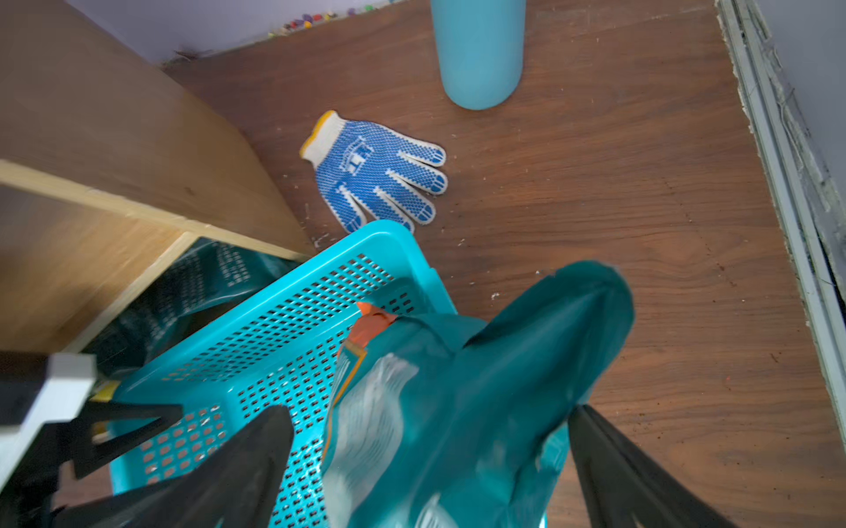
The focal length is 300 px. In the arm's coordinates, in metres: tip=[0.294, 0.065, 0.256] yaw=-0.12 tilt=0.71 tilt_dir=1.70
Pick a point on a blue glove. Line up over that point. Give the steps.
Blue glove: pixel (376, 173)
Going straight down, the gripper lands at: (469, 359)
Offset right in the picture: about -0.116 m
Offset up in the picture: about 0.216 m
Picture right, in the arm's axes = (cos(yaw), sin(yaw)) = (cos(-0.12), sin(-0.12)) = (0.993, -0.120)
Picture up, in the arm's axes = (-sin(yaw), cos(yaw)) = (0.120, 0.993)
Move = offset right * picture right + offset up * picture up = -0.116 * (0.993, -0.120) + 0.216 * (0.120, 0.993) = (-0.089, 0.228) m
Goal = tip + move = (0.294, 0.065) + (-0.089, 0.228) = (0.205, 0.293) m
Length of the move = sqrt((-0.089)^2 + 0.228^2) = 0.245 m
Lined up to begin with (within 0.02 m)? 0.245 >= 0.02, so no
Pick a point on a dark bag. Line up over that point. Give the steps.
Dark bag: pixel (196, 284)
Going straight down, the gripper lands at: (469, 359)
Offset right in the picture: about -0.280 m
Offset up in the picture: about 0.071 m
Picture right, in the arm's axes = (cos(yaw), sin(yaw)) = (cos(-0.12), sin(-0.12)) = (0.993, -0.120)
Picture up, in the arm's axes = (-sin(yaw), cos(yaw)) = (0.120, 0.993)
Move = offset right * picture right + offset up * picture up = -0.280 * (0.993, -0.120) + 0.071 * (0.120, 0.993) = (-0.270, 0.104) m
Goal = tip + move = (0.294, 0.065) + (-0.270, 0.104) = (0.024, 0.169) m
Length of the move = sqrt((-0.270)^2 + 0.104^2) = 0.289 m
Lined up to begin with (within 0.02 m)? 0.289 >= 0.02, so no
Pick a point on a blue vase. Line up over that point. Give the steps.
Blue vase: pixel (478, 54)
Going straight down, the gripper lands at: (469, 359)
Offset right in the picture: about 0.021 m
Offset up in the picture: about 0.285 m
Picture right, in the arm's axes = (cos(yaw), sin(yaw)) = (cos(-0.12), sin(-0.12)) = (0.993, -0.120)
Picture up, in the arm's axes = (-sin(yaw), cos(yaw)) = (0.120, 0.993)
Move = offset right * picture right + offset up * picture up = 0.021 * (0.993, -0.120) + 0.285 * (0.120, 0.993) = (0.055, 0.280) m
Goal = tip + move = (0.294, 0.065) + (0.055, 0.280) = (0.349, 0.345) m
Length of the move = sqrt(0.055^2 + 0.280^2) = 0.285 m
Lined up to begin with (within 0.02 m)? 0.285 >= 0.02, so no
